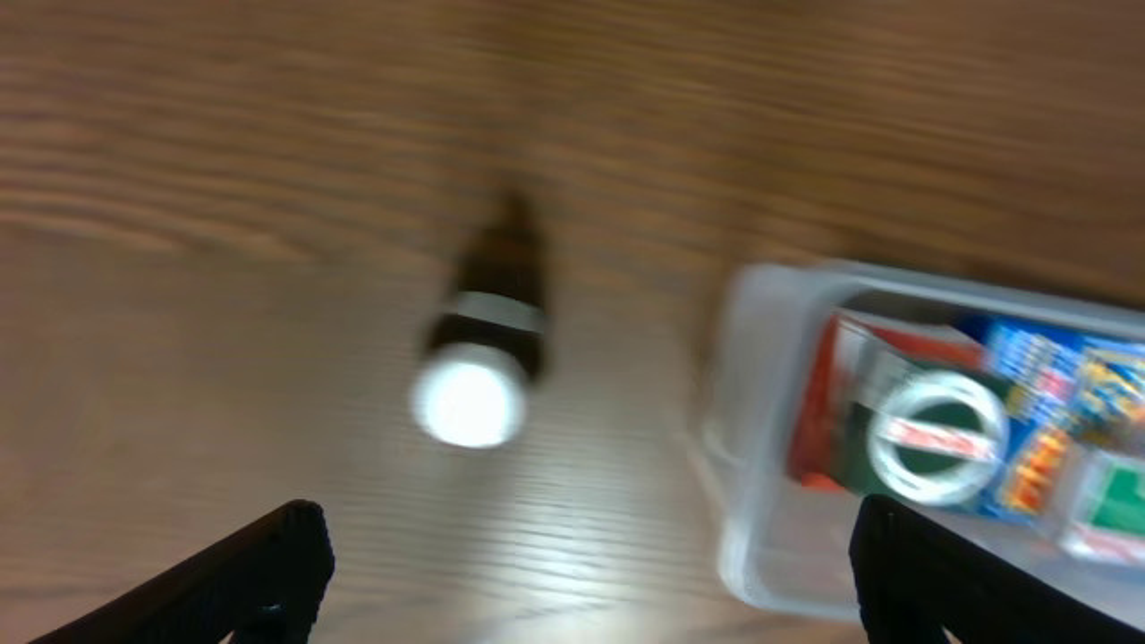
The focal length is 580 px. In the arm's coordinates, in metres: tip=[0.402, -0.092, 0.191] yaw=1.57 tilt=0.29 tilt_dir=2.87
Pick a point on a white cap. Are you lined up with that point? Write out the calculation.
White cap: at (467, 399)
Going straight down, the gripper lands at: (542, 320)
Gap right in the image ≈ -0.026 m
Gap up in the image ≈ -0.005 m
Image right, in the arm's axes = (cos(yaw), sin(yaw)) = (cos(1.57), sin(1.57)) = (0.001, 1.000)
Image up, in the arm's axes = (-sin(yaw), cos(yaw)) = (-1.000, 0.001)
Move = gap right · image right + gap up · image up = -0.026 · (0.001, 1.000) + (-0.005) · (-1.000, 0.001) = (0.005, -0.026) m
Goal = tip + move = (0.402, -0.092) + (0.005, -0.026) = (0.407, -0.118) m
Length of the move = √(0.005² + (-0.026)²) = 0.026 m
Lined up (within 0.02 m)? 0.026 ≥ 0.02, so no
